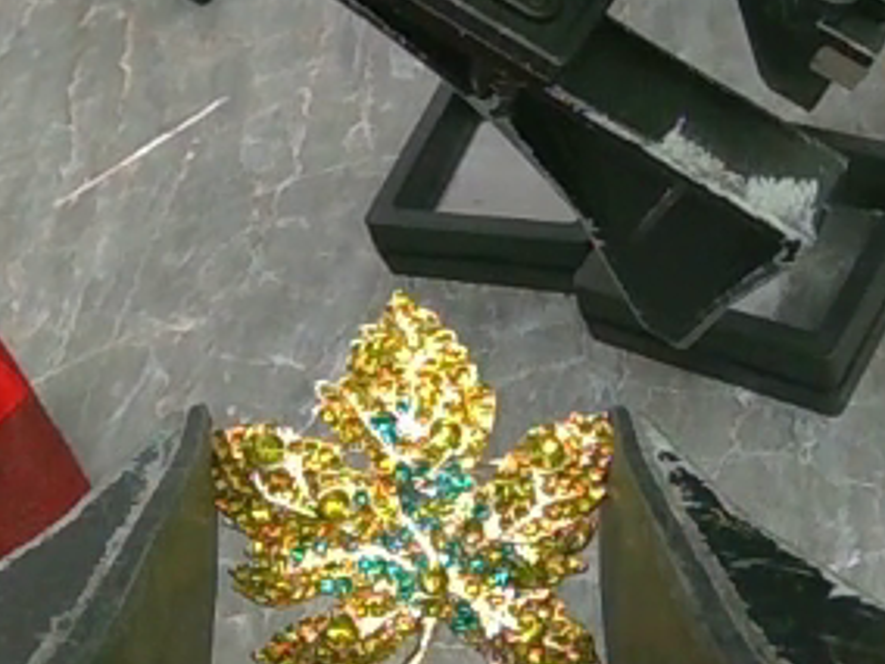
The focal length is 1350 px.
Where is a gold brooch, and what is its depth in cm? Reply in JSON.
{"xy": [437, 547], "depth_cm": 13.8}
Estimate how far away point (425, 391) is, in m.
0.143
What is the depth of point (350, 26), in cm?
47.4
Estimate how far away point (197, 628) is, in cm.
12.3
